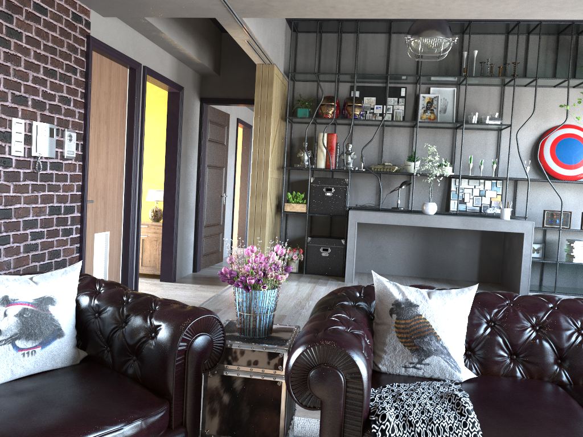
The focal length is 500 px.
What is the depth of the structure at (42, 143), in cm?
383.1
